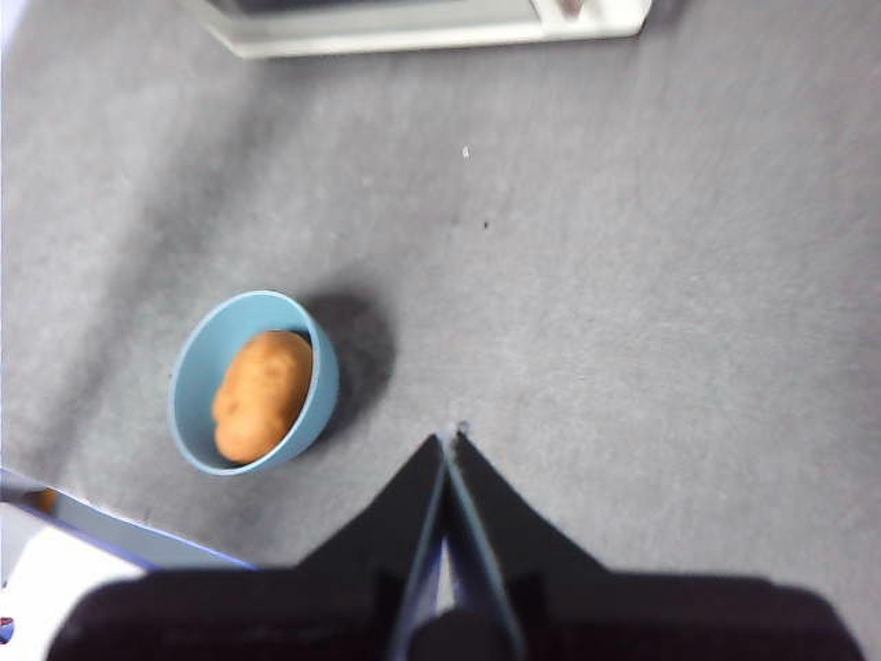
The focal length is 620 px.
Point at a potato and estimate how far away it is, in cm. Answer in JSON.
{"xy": [262, 393], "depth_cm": 38.6}
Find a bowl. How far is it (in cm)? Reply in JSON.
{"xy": [249, 313], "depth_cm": 43.1}
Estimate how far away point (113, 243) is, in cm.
59.9
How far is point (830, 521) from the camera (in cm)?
29.0
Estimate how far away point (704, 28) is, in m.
0.395
